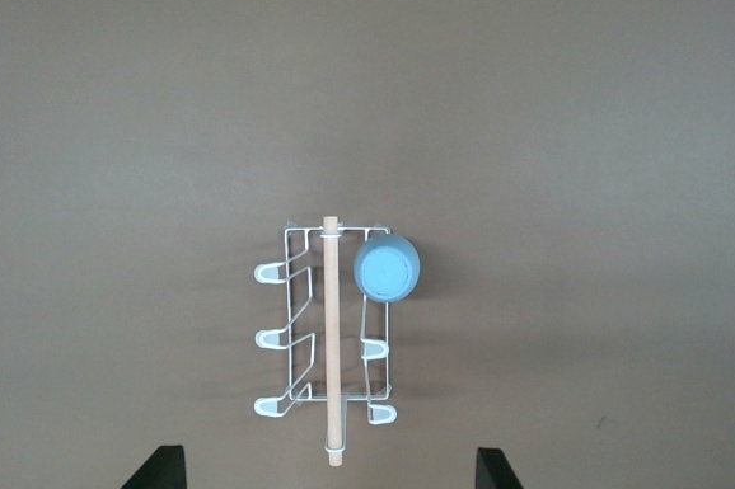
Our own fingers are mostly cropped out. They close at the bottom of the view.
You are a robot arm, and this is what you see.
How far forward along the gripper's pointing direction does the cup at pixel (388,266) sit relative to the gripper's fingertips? 33 cm
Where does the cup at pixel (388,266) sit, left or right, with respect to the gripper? Right
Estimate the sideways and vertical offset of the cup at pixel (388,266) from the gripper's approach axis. 4 cm right; 6 cm up
